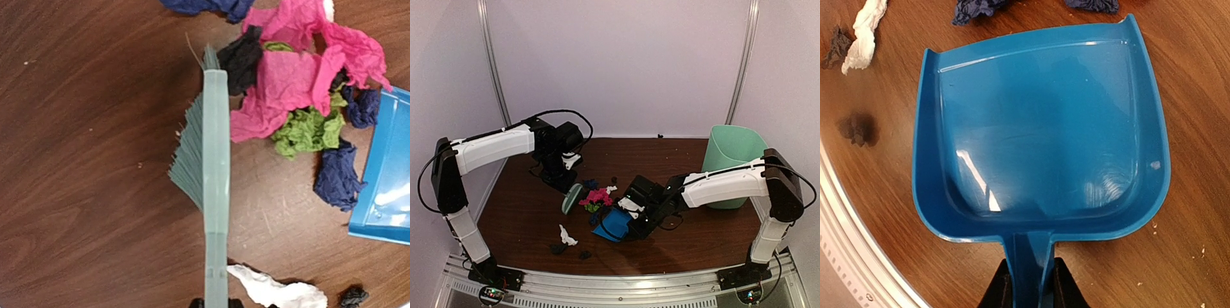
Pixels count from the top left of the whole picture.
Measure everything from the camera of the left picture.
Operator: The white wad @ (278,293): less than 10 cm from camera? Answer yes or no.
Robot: no
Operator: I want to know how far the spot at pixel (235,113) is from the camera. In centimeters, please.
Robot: around 18.6 cm
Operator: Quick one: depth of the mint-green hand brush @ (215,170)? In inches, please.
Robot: around 3.8 in
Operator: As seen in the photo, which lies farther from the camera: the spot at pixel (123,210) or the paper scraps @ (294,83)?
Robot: the spot at pixel (123,210)
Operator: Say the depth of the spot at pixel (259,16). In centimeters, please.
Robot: around 17.3 cm
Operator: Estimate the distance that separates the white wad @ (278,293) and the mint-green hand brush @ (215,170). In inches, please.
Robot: around 7.1 in
